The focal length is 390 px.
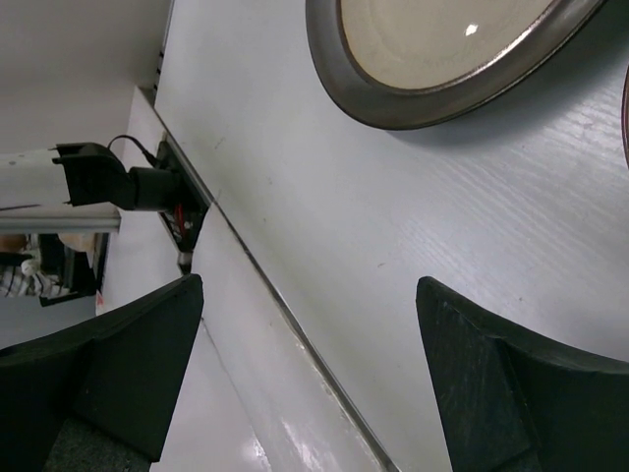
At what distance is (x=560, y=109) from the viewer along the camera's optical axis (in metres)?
0.192

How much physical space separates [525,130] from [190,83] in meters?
0.482

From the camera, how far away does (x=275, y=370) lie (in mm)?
384

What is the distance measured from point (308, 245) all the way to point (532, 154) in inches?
7.77

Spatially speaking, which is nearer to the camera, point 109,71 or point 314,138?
point 314,138

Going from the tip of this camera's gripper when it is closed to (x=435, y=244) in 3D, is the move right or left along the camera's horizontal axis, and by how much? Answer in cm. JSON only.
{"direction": "right", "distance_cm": 7.8}

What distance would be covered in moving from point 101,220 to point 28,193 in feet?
1.385

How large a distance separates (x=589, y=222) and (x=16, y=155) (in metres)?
0.543

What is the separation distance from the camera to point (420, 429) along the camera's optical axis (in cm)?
25.8

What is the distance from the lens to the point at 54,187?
440 mm

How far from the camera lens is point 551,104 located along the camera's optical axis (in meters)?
0.196

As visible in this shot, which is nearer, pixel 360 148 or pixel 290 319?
pixel 360 148

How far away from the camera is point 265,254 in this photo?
1.317ft

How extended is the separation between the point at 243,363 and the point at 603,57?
0.409 metres

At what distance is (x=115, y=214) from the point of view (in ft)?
2.769

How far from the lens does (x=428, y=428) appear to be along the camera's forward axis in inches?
9.98

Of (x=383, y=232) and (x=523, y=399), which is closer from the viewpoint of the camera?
(x=523, y=399)

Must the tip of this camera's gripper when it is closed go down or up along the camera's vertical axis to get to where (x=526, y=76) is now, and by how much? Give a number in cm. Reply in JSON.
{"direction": "up", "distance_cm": 9.0}

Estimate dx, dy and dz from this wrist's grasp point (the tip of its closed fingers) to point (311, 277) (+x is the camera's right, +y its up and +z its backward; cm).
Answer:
(-0.5, -2.1, -19.6)

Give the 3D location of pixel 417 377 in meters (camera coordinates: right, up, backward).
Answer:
(0.064, -0.097, -0.260)

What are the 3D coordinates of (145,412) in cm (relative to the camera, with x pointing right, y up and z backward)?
(-4.8, -4.8, -10.3)

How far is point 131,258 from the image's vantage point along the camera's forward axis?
2.558ft

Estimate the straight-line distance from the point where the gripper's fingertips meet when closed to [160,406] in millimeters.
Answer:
64

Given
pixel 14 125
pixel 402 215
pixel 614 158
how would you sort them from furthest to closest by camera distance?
pixel 14 125 > pixel 402 215 > pixel 614 158

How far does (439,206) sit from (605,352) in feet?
0.376

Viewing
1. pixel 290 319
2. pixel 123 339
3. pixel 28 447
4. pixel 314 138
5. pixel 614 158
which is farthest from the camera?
pixel 290 319

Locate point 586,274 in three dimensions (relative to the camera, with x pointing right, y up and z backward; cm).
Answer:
(12.7, -2.0, -18.5)
